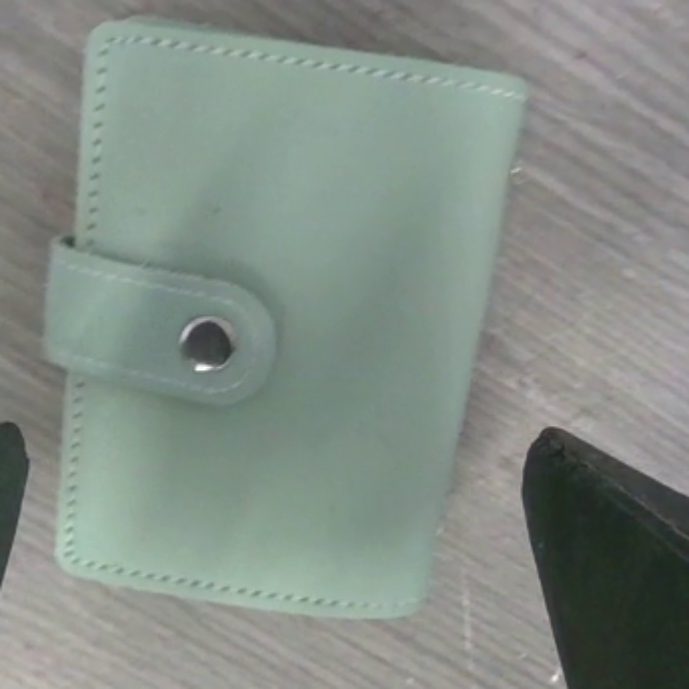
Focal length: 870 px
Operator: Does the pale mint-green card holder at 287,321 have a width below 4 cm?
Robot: nope
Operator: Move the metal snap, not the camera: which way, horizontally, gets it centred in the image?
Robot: right
